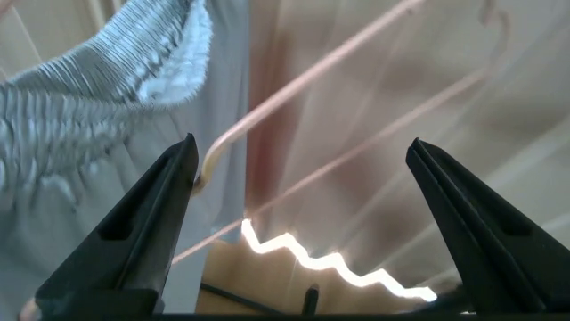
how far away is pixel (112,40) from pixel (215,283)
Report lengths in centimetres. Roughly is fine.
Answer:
88 cm
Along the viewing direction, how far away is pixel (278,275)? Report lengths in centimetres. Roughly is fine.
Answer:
99 cm
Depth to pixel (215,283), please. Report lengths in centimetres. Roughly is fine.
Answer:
93 cm
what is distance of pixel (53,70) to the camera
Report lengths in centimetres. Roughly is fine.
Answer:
17 cm
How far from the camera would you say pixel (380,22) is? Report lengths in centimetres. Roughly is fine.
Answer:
46 cm
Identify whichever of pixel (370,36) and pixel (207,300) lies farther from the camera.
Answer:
Pixel (207,300)
